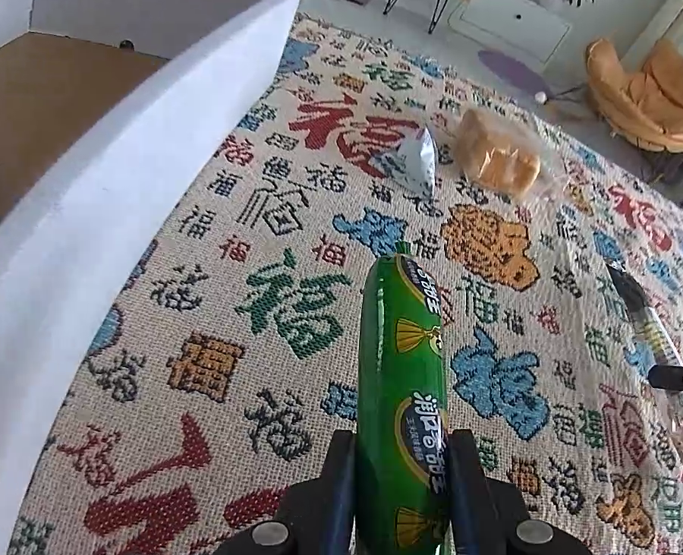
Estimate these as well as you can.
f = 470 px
Prompt: the point at (44, 210) or the point at (219, 127) nearer to camera
Response: The point at (44, 210)

Prompt: the point at (411, 36) or the point at (141, 115) nearer to camera
Response: The point at (141, 115)

Prompt: the point at (68, 520) or the point at (571, 522) nearer to camera
Response: The point at (68, 520)

Prompt: distance camera the point at (172, 274)
(in centimetres)
Response: 26 centimetres

Prompt: What distance is there between the point at (68, 520) and the point at (172, 274)? (in centimetres)
Response: 15 centimetres

Prompt: The point at (411, 36) to the point at (44, 210), how far? (in centimetres)
Response: 237 centimetres

